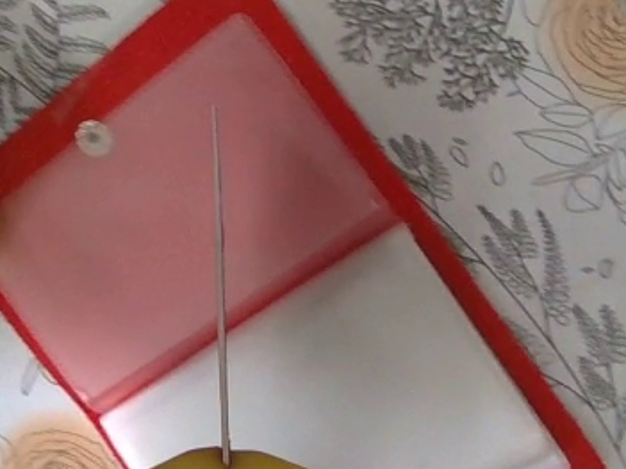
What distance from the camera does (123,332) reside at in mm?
184

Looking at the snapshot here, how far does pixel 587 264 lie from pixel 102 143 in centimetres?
12.3

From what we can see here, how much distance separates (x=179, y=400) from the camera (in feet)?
0.618

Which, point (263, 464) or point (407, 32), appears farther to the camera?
point (407, 32)

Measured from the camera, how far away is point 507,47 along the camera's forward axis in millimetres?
172

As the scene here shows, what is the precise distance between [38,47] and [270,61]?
64 mm

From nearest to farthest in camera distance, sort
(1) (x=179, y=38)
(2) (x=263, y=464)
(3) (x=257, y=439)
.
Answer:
(2) (x=263, y=464) → (1) (x=179, y=38) → (3) (x=257, y=439)

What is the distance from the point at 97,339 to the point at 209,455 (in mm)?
109

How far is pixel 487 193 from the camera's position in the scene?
17.8cm

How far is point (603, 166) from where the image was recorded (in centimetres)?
17.6

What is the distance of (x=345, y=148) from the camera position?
0.171 m

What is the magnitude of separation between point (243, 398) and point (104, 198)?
6.5cm

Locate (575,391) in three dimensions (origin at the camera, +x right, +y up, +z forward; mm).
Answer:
(65, -39, 185)

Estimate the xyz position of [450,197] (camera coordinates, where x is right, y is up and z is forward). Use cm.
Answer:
(3.3, 0.9, 17.8)

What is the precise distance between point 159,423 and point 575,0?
150 millimetres

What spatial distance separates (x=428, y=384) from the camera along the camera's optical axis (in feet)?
0.610

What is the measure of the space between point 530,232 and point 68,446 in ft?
0.454

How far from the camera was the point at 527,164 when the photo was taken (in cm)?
17.6

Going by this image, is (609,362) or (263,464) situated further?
(609,362)

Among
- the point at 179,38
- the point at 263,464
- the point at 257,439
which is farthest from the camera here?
the point at 257,439

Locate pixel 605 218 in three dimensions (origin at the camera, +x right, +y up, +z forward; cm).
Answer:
(7.0, 0.4, 17.8)

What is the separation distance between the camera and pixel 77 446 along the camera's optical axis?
7.63 inches
